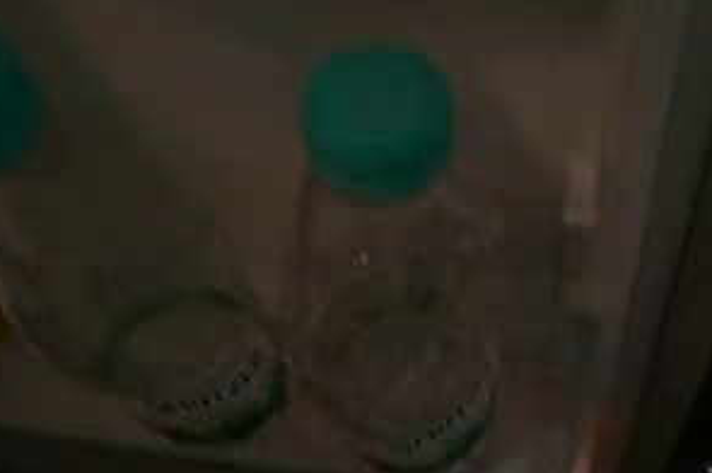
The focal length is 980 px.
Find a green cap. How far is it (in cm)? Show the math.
Location: (380, 124)
Endpoints: (305, 124), (452, 124)
Size in the image = 452 − 305 = 147 px
True size ≈ 2.1 cm
Distance from the camera = focal length × true size / size in the image = 980 × 2.1 / 147 = 14.0 cm
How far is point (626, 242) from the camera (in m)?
0.180
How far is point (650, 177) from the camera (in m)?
0.158
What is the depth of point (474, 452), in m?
0.252
